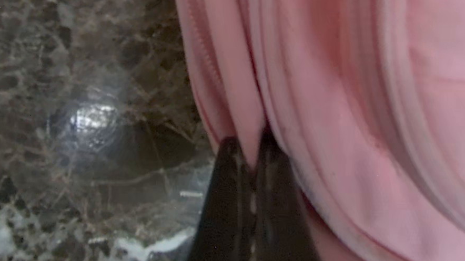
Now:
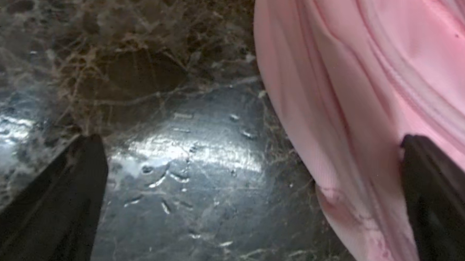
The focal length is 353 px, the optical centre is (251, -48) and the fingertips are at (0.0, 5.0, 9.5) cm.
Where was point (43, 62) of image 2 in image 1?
[33, 142]
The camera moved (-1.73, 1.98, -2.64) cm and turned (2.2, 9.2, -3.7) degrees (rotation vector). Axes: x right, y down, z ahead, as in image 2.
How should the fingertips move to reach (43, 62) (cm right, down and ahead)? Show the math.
In image 1: (33, 142)
Lens distortion: small
With the camera's turn undone = (33, 142) rotated by (-2.2, -9.2, 3.7) degrees = (-76, 168)
Parallax in x = -76 − 43 = -119 px
Pixels from centre = -76 − 251 = -327 px
Depth = (focal length × move right − pixels from centre × move ahead) / parallax = (353 × (-1.73) − (-327) × (-2.64)) / (-119) = (-610.69 − 863.28) / (-119) = -1473.97 / (-119) = 12.4 cm
Right of the camera ≈ -7.3 cm
Down from the camera ≈ 3.6 cm
From the fingertips = (right, down, depth) − fingertips = (-7.3, 3.6, 12.4) − (0.0, 5.0, 9.5) = (-7.3, -1.4, 2.9) cm
Between the fingers? no
